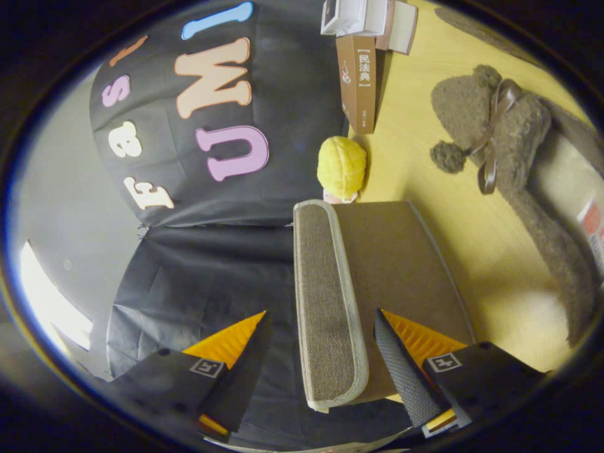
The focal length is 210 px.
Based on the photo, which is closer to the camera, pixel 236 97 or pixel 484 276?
pixel 484 276

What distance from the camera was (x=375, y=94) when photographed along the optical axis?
1.056 feet

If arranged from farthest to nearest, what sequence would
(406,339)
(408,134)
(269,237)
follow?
(269,237), (408,134), (406,339)

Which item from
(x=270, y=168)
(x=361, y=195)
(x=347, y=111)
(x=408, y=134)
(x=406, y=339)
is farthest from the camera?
(x=270, y=168)

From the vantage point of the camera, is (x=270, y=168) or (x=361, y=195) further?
(x=270, y=168)

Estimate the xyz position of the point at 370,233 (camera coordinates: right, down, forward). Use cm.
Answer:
(7.6, 0.9, 22.3)

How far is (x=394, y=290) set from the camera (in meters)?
0.172

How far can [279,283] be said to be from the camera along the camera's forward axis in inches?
34.53

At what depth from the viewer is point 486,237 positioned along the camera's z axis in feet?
0.481

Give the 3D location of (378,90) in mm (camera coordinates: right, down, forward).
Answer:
(141, -318, 308)

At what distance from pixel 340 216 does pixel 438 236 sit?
0.454 ft

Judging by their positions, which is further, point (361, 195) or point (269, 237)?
point (269, 237)

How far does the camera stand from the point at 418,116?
22.6cm

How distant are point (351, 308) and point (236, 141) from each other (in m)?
0.894

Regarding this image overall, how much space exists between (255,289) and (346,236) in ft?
2.467

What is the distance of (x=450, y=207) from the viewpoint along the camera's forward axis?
0.204 meters

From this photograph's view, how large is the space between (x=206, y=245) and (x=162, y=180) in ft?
1.654

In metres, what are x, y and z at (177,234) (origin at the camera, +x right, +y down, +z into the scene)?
(-0.821, 0.053, 1.176)

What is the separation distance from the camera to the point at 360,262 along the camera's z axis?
0.194 meters

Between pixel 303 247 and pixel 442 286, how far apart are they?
0.527 ft

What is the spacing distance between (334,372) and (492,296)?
175mm

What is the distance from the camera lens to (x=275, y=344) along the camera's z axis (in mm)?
647

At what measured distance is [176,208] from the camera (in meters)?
1.141
